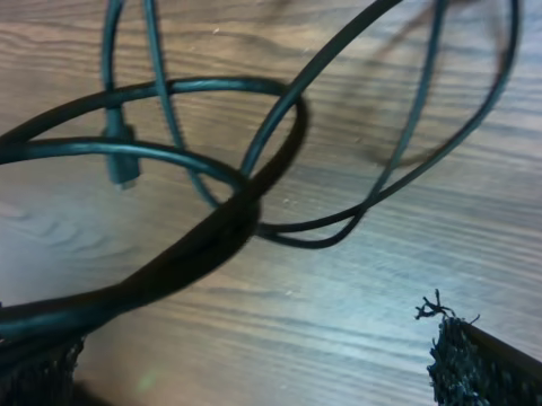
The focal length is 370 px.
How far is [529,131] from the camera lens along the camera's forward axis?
0.163 metres

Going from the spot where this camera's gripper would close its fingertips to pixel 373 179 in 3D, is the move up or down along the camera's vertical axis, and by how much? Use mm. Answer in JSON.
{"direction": "up", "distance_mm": 47}

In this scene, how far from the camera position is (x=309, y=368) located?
0.258m

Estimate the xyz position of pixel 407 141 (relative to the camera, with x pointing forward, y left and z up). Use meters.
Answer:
(0.184, -0.068, 0.031)

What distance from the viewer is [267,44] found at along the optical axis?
0.197 metres

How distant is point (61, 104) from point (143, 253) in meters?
0.131

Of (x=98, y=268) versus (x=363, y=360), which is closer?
(x=363, y=360)

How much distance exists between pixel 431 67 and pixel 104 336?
1.164ft

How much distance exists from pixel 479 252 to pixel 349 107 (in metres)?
0.099

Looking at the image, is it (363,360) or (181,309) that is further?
(181,309)

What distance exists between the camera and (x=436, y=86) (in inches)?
6.76

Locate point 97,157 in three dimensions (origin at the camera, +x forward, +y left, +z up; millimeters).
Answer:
(276, 133, 35)

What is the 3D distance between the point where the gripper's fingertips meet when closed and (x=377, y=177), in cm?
12.7

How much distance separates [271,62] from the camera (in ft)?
0.654

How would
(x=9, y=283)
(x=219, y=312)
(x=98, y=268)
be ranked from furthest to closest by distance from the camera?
1. (x=9, y=283)
2. (x=98, y=268)
3. (x=219, y=312)

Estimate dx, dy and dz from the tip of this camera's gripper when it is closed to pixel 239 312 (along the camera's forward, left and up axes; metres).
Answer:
(0.173, 0.020, -0.046)

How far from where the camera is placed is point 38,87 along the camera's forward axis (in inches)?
10.93

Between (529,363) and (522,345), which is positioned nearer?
(529,363)

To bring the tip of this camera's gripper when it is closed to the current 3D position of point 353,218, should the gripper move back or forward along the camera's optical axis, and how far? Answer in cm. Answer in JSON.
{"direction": "forward", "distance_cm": 11.4}

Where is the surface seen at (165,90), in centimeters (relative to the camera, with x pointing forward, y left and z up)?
(22.8, 6.7, 7.1)

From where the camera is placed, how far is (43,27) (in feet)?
0.843

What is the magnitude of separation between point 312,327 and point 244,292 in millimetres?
52

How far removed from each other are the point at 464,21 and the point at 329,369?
0.218m

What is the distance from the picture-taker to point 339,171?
20.4cm

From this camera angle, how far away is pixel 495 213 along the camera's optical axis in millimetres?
179

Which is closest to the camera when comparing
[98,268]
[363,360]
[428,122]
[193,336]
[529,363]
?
[529,363]

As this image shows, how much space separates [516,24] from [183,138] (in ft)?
0.600
